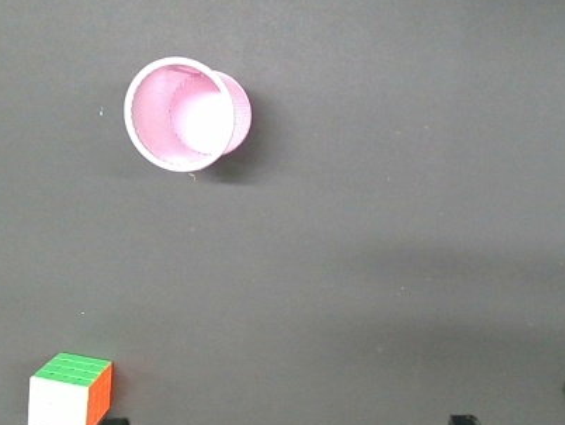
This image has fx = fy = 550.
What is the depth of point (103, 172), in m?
0.550
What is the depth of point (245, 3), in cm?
50.5
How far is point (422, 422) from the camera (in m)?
0.597
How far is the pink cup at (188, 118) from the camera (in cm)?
48.3
